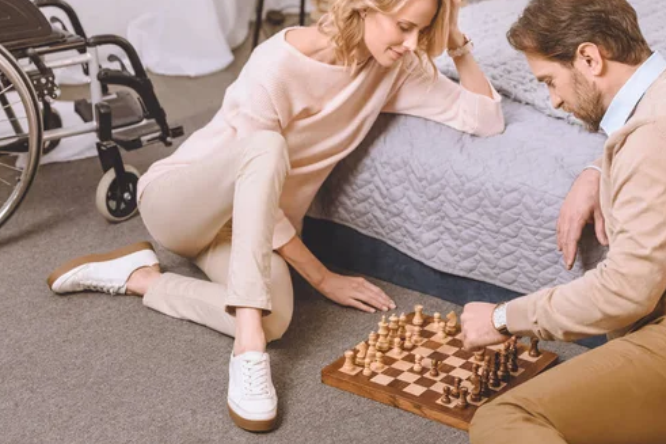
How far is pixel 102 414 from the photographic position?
184 cm

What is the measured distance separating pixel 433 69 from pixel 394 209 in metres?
0.31

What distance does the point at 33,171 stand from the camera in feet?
8.04

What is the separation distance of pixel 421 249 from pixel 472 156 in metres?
0.24

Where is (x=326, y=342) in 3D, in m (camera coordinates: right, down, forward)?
(-0.01, 0.25, 2.07)

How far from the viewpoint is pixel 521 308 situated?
1486 millimetres

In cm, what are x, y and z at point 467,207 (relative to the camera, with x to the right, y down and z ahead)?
(27, -3, 203)

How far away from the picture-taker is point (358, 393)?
1859mm

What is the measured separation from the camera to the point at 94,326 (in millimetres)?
2151

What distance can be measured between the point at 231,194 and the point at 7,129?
153 centimetres

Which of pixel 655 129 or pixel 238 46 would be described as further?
pixel 238 46

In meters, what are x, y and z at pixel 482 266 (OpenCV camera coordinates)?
(0.31, 0.09, 2.06)

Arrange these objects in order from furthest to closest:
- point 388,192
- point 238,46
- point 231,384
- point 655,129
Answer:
point 238,46 → point 388,192 → point 231,384 → point 655,129

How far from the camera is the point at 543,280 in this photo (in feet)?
6.45

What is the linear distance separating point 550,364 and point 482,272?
256 millimetres

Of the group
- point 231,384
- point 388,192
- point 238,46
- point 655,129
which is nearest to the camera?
point 655,129

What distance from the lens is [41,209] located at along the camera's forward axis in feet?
9.09

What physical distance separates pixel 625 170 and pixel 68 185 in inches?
77.6

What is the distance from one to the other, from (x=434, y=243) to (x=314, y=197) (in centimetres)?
32

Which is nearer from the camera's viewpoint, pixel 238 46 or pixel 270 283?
pixel 270 283

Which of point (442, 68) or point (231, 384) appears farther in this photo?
point (442, 68)

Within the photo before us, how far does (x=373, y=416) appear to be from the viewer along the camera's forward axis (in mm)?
1798

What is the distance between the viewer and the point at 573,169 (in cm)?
193
